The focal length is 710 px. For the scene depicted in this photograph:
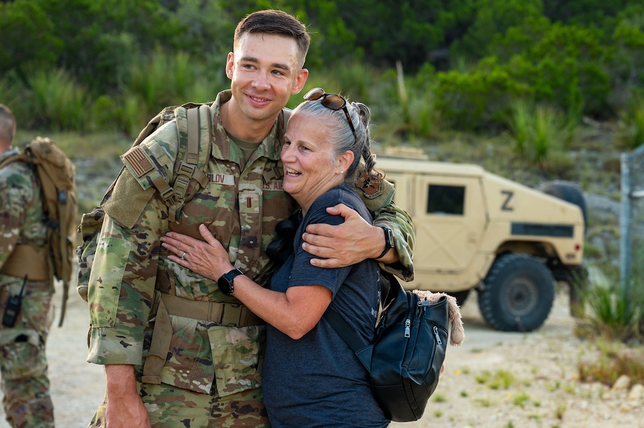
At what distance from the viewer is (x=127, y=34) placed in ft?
59.1

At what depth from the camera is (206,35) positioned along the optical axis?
19.5 metres

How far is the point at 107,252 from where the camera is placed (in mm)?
2160

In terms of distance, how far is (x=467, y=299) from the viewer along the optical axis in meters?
11.6

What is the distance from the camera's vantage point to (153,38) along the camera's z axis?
18.6m

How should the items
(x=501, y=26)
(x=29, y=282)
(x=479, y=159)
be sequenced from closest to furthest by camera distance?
(x=29, y=282), (x=479, y=159), (x=501, y=26)

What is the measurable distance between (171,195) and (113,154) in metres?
13.3

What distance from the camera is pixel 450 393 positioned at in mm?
5996

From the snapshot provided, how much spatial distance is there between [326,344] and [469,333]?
709 centimetres

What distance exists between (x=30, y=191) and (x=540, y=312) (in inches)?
268

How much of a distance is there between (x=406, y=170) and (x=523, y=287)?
2.14 meters

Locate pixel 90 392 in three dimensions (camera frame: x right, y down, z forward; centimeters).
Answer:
(-193, 149, 589)

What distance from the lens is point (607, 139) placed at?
1772 cm

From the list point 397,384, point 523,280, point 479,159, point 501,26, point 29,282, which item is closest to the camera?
point 397,384

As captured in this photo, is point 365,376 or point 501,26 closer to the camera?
point 365,376

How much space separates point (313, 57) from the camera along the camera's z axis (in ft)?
59.5

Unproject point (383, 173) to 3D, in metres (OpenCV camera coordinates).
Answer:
(0.22, -0.15, 2.55)

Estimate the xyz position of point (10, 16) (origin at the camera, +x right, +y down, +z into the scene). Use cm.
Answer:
(-735, -467, 1666)

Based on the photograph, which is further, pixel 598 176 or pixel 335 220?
pixel 598 176

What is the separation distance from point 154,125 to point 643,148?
645 centimetres

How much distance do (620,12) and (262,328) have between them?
72.7 feet

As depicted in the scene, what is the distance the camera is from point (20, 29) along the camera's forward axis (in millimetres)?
16875

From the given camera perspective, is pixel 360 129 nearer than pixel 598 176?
Yes
